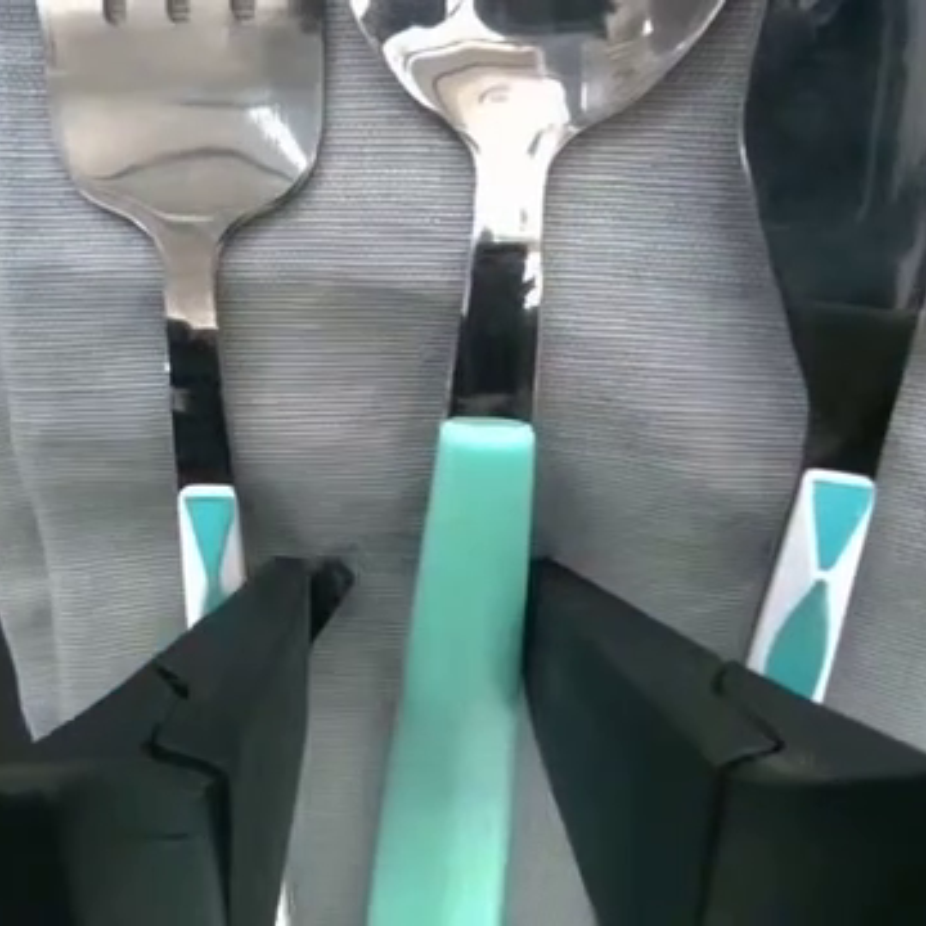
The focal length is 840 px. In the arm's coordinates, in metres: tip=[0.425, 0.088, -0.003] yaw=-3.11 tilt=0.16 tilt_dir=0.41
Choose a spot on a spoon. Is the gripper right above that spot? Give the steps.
Spoon: at (479, 518)
Spot straight below the gripper: (432, 608)
Gap right in the picture ≈ 0.006 m
Gap up in the picture ≈ 0.019 m
Picture right, in the arm's axes = (cos(yaw), sin(yaw)) = (cos(-3.11), sin(-3.11)) = (-1.000, -0.032)
Picture up, in the arm's axes = (-sin(yaw), cos(yaw)) = (0.032, -1.000)
Move = gap right × picture right + gap up × picture up = 0.006 × (-1.000, -0.032) + 0.019 × (0.032, -1.000) = (-0.005, -0.019) m
Goal = tip + move = (0.425, 0.088) + (-0.005, -0.019) = (0.420, 0.069) m
Distance to move = √((-0.005)² + (-0.019)²) = 0.01965 m
Lined up (within 0.02 m)? 0.01965 < 0.02, so yes
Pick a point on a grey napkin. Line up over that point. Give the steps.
Grey napkin: at (335, 363)
Spot straight below the gripper: (432, 608)
Gap right in the picture ≈ -0.012 m
Gap up in the picture ≈ 0.033 m
Picture right, in the arm's axes = (cos(yaw), sin(yaw)) = (cos(-3.11), sin(-3.11)) = (-1.000, -0.032)
Picture up, in the arm's axes = (-sin(yaw), cos(yaw)) = (0.032, -1.000)
Move = gap right × picture right + gap up × picture up = -0.012 × (-1.000, -0.032) + 0.033 × (0.032, -1.000) = (0.013, -0.033) m
Goal = tip + move = (0.425, 0.088) + (0.013, -0.033) = (0.438, 0.055) m
Distance to move = √(0.013² + (-0.033)²) = 0.035 m
Lined up before the move (within 0.02 m)? 0.035 ≥ 0.02, so no
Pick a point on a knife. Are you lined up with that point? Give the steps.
Knife: at (826, 544)
Spot straight below the gripper: (432, 608)
Gap right in the picture ≈ 0.044 m
Gap up in the picture ≈ 0.017 m
Picture right, in the arm's axes = (cos(yaw), sin(yaw)) = (cos(-3.11), sin(-3.11)) = (-1.000, -0.032)
Picture up, in the arm's axes = (-sin(yaw), cos(yaw)) = (0.032, -1.000)
Move = gap right × picture right + gap up × picture up = 0.044 × (-1.000, -0.032) + 0.017 × (0.032, -1.000) = (-0.043, -0.018) m
Goal = tip + move = (0.425, 0.088) + (-0.043, -0.018) = (0.382, 0.070) m
Distance to move = √((-0.043)² + (-0.018)²) = 0.047 m
Lined up (within 0.02 m)? 0.047 ≥ 0.02, so no
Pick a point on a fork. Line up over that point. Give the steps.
Fork: at (183, 129)
Spot straight below the gripper: (432, 608)
Gap right in the picture ≈ -0.028 m
Gap up in the picture ≈ 0.058 m
Picture right, in the arm's axes = (cos(yaw), sin(yaw)) = (cos(-3.11), sin(-3.11)) = (-1.000, -0.032)
Picture up, in the arm's axes = (-sin(yaw), cos(yaw)) = (0.032, -1.000)
Move = gap right × picture right + gap up × picture up = -0.028 × (-1.000, -0.032) + 0.058 × (0.032, -1.000) = (0.030, -0.057) m
Goal = tip + move = (0.425, 0.088) + (0.030, -0.057) = (0.455, 0.031) m
Distance to move = √(0.030² + (-0.057)²) = 0.064 m
Lined up before the move (within 0.02 m)? 0.064 ≥ 0.02, so no
